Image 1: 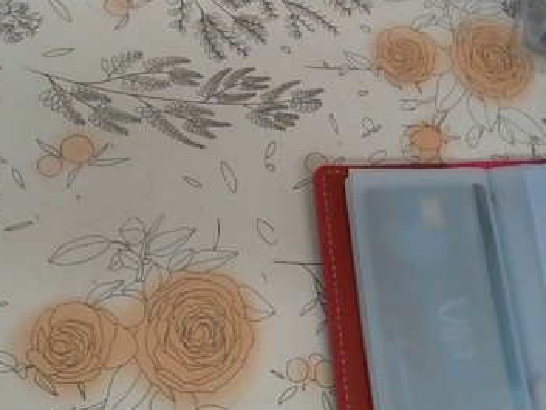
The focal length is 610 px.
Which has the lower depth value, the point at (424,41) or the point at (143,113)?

Pretty sure it's the point at (143,113).

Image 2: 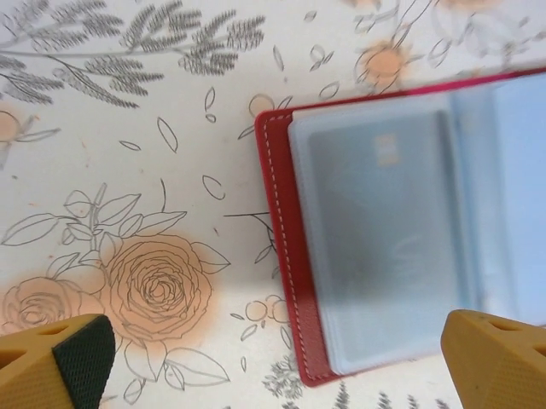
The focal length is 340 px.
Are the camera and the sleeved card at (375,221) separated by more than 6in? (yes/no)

no

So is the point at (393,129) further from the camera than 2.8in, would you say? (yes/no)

yes

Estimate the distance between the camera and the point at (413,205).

5in.

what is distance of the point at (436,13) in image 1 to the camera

Depth: 10in.

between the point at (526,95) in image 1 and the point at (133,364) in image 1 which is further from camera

The point at (526,95) in image 1 is the farther one.

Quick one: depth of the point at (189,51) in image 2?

The depth is 5in.

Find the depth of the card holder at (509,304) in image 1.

Maybe 9in.

